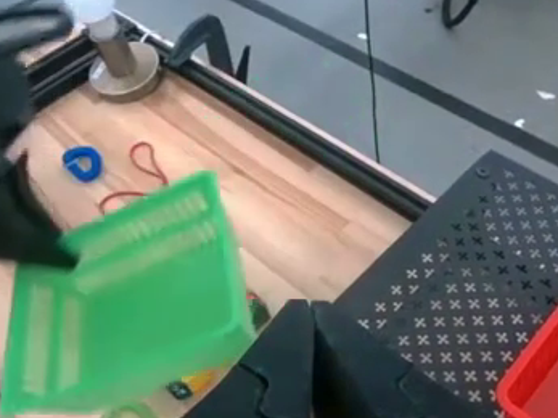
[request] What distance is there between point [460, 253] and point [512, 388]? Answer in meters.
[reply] around 0.118 meters
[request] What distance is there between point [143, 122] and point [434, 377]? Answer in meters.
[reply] around 0.490 meters
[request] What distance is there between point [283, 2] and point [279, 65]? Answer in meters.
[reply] around 0.453 meters
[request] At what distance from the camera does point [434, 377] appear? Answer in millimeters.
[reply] around 290 millimeters
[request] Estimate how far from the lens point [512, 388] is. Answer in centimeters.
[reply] around 23.2 centimeters
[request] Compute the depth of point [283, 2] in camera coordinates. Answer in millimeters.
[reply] around 2326 millimeters
